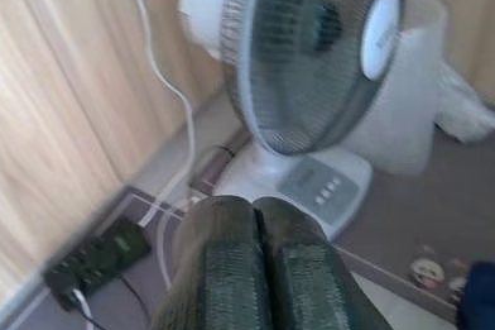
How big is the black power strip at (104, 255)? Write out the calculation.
Real size ≈ 19.8 cm
Edge pixels: (53, 295), (141, 227)
Size in pixels = sqrt((141 - 53)^2 + (295 - 227)^2) = 111 px
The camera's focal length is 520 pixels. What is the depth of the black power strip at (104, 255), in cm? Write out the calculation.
Distance from the camera = focal length * real size / size in pixels = 520 * 19.8 / 111 = 92.8 cm
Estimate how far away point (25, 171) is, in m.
0.855
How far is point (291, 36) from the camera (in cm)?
63.0
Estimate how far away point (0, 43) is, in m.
0.722
